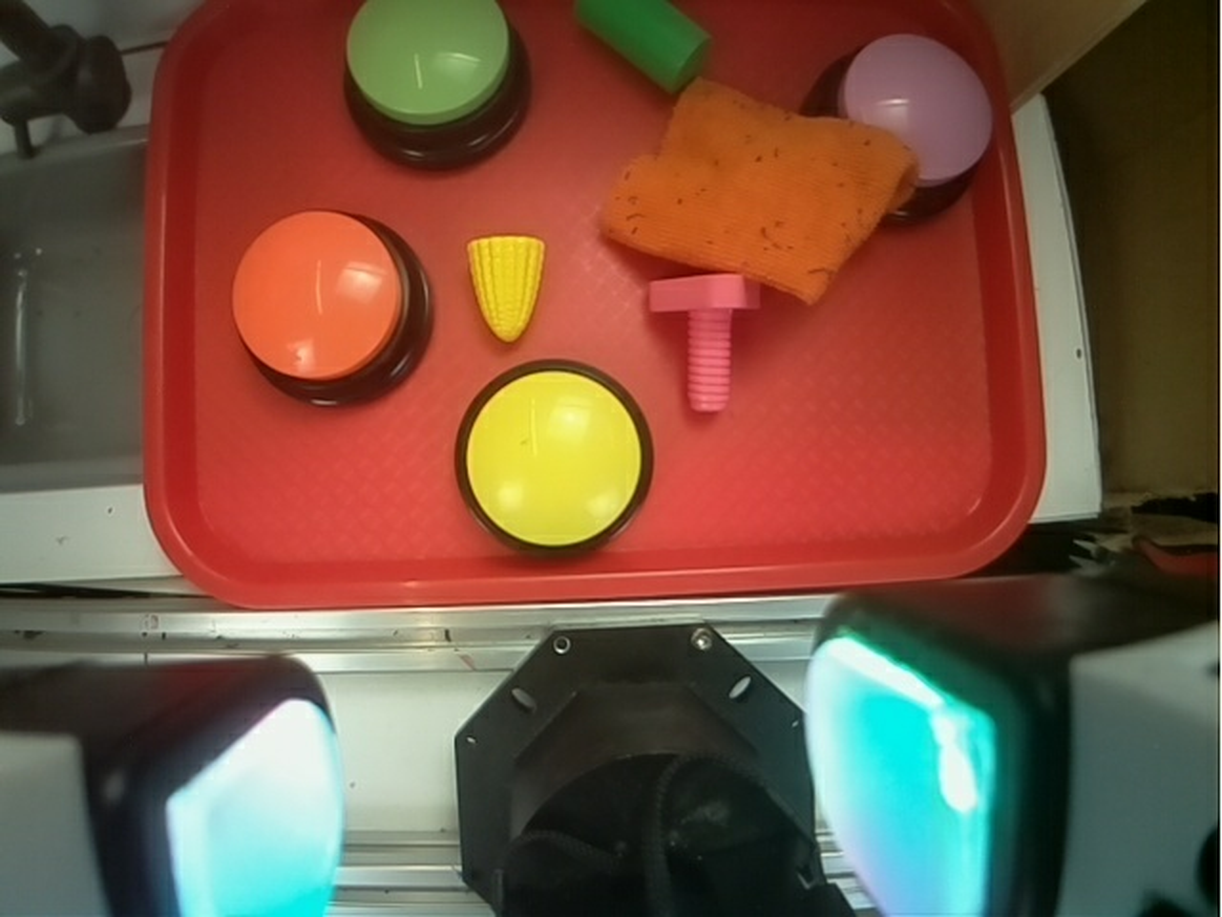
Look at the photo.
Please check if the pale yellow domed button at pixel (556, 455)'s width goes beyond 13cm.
no

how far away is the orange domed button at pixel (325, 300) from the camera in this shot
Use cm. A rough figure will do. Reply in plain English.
Measured from the camera, the orange domed button at pixel (325, 300) is 26cm away.

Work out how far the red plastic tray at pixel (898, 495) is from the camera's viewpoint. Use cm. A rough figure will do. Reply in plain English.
The camera is separated from the red plastic tray at pixel (898, 495) by 29cm.

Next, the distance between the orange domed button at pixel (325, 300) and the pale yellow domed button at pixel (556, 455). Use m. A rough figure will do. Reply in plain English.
In the real scene, the orange domed button at pixel (325, 300) and the pale yellow domed button at pixel (556, 455) are separated by 0.12m, point to point.

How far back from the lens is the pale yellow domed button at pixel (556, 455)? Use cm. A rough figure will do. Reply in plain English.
The pale yellow domed button at pixel (556, 455) lies at roughly 25cm from the camera.

